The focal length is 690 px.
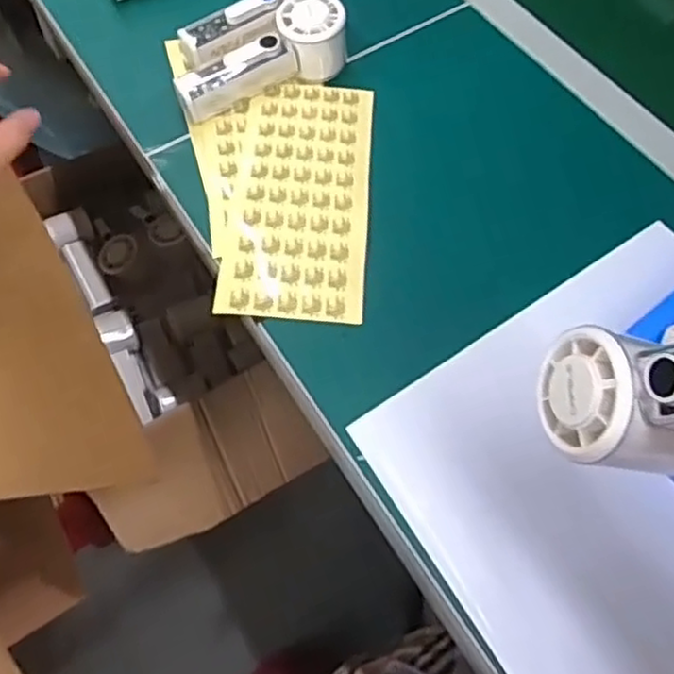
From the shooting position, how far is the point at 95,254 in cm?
94.2

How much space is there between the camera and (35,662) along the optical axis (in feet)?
3.347

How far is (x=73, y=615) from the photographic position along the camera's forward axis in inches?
41.91

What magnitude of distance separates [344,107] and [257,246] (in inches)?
6.12

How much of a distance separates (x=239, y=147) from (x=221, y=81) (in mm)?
56

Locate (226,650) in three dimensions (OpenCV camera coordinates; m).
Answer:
(-0.163, 0.431, 1.147)

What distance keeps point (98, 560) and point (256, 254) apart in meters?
0.753

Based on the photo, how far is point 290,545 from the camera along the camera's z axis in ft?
3.512

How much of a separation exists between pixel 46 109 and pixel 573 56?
786 mm

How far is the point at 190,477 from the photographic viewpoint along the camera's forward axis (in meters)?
0.846

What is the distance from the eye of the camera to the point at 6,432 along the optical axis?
0.395 metres

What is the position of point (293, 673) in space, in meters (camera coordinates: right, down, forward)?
(-0.057, 0.411, 1.024)

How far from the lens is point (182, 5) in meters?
0.642

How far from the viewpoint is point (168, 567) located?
1.140 m

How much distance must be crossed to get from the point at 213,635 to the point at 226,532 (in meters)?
0.146

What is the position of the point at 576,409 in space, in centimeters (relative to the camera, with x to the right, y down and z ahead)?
(10.3, 2.6, 31.3)

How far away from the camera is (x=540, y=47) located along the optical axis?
2.019 feet
